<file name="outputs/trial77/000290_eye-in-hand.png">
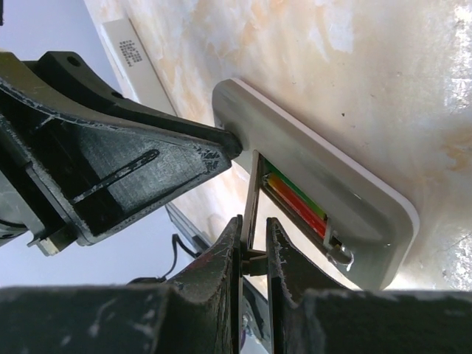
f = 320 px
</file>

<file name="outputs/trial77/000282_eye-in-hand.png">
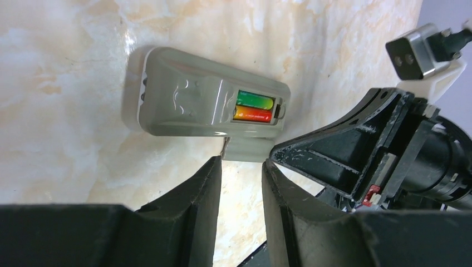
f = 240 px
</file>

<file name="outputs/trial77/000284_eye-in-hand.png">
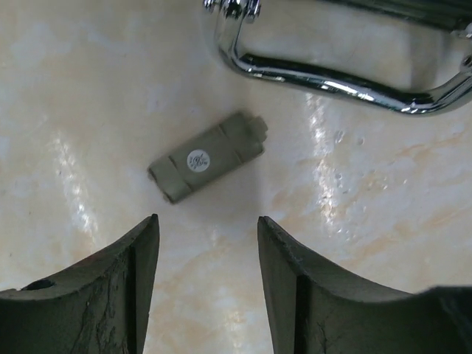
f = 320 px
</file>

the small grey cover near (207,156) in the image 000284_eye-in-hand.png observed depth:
6.2 in
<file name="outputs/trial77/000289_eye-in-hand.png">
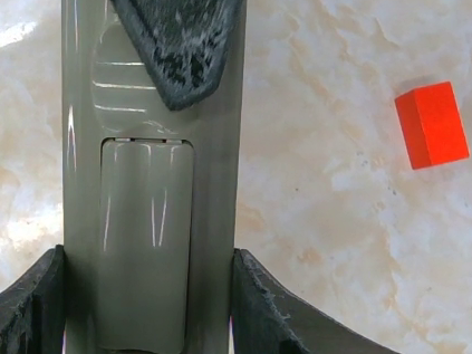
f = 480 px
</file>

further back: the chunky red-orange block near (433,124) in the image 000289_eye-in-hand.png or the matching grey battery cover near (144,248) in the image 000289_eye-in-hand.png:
the chunky red-orange block
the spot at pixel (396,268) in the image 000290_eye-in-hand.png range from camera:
4.6 in
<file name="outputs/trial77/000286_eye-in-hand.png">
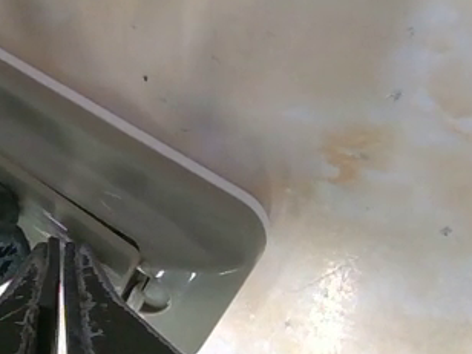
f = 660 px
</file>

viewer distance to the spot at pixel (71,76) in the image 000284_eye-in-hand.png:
5.7 in
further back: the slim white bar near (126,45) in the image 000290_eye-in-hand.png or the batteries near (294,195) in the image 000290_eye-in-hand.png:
the slim white bar
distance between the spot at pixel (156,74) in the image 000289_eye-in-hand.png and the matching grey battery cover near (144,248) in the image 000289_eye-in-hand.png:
1.7 in
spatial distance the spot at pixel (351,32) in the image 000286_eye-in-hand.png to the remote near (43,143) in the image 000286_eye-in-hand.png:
2.6 in
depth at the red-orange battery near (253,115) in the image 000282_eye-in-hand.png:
7.2 in
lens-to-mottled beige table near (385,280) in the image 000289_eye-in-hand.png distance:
13.3 in
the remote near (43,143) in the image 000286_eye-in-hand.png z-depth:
5.6 in
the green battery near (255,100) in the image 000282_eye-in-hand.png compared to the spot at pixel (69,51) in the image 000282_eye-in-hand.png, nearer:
the spot at pixel (69,51) in the image 000282_eye-in-hand.png
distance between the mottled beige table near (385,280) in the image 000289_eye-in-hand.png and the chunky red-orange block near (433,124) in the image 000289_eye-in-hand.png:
4.2 in
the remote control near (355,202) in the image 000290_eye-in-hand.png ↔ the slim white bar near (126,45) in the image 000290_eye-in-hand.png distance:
11.9 in
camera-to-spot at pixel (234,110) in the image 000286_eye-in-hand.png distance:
5.7 in
